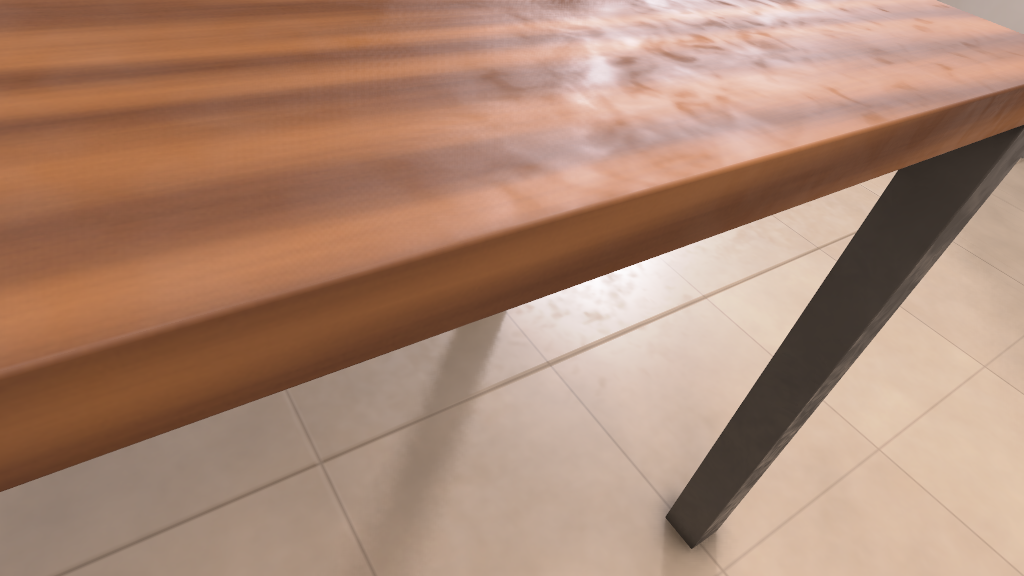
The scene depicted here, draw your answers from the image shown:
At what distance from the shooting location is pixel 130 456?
0.910 metres

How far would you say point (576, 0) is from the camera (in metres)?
0.381

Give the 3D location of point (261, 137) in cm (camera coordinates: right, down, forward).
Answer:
(-8.7, -5.2, 21.3)

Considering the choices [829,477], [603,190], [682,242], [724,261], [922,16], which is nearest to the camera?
[603,190]

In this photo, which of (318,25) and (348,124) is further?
(318,25)

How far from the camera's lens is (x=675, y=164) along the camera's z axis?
24.5 centimetres

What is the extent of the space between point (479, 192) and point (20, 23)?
20.4 cm

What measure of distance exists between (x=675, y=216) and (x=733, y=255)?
4.515ft

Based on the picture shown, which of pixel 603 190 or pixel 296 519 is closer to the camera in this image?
pixel 603 190

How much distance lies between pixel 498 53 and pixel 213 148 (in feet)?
0.493

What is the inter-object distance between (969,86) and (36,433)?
0.485m

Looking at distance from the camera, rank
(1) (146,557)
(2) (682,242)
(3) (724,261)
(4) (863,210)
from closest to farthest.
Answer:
(2) (682,242) < (1) (146,557) < (3) (724,261) < (4) (863,210)

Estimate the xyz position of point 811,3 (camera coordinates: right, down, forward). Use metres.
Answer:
(0.228, -0.216, 0.466)

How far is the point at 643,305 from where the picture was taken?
1.342 metres

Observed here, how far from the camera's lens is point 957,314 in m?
1.500

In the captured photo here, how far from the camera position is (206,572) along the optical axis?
2.657ft

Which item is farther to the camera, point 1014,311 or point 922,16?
point 1014,311

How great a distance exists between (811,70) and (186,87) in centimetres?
32.4

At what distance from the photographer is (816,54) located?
0.377m

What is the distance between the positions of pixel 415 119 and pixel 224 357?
0.394ft

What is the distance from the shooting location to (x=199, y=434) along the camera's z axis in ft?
3.127

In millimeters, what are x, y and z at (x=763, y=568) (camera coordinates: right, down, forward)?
(385, 429, 937)

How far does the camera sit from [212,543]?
2.749ft
